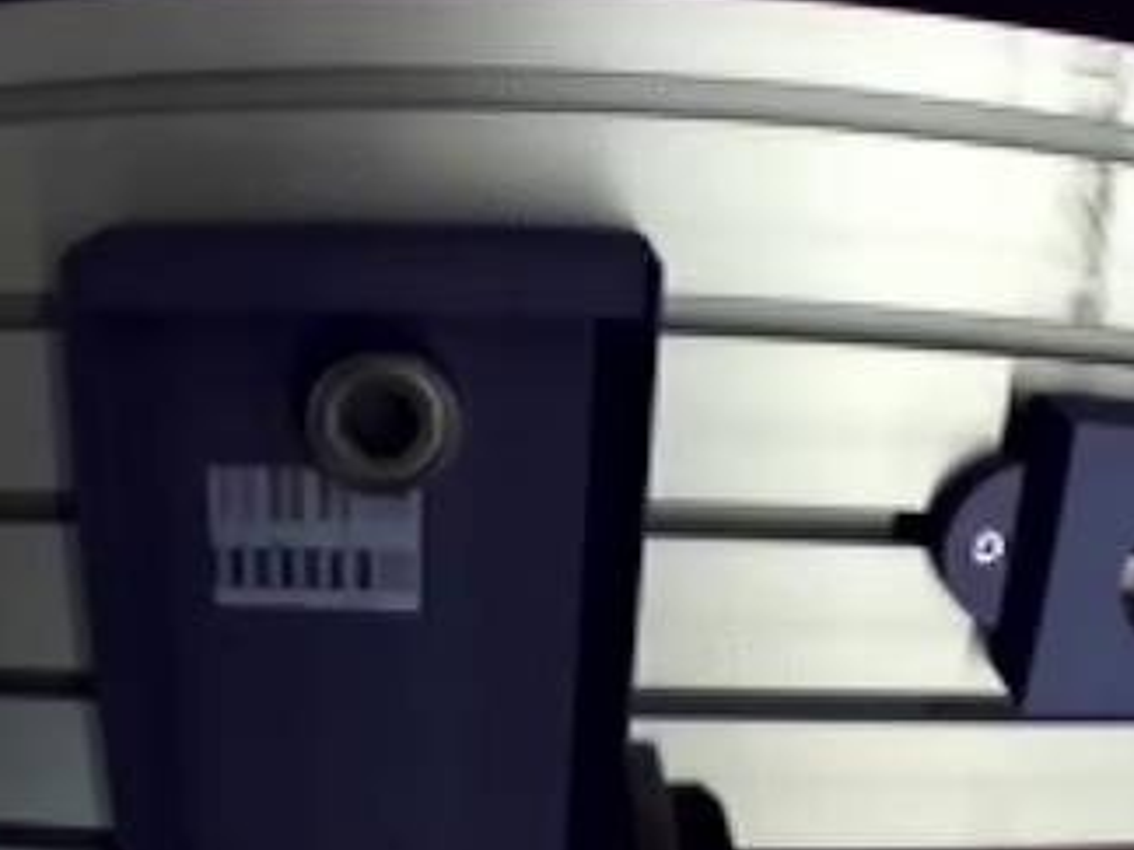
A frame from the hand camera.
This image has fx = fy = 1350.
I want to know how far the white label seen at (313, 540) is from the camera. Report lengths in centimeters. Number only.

31.4

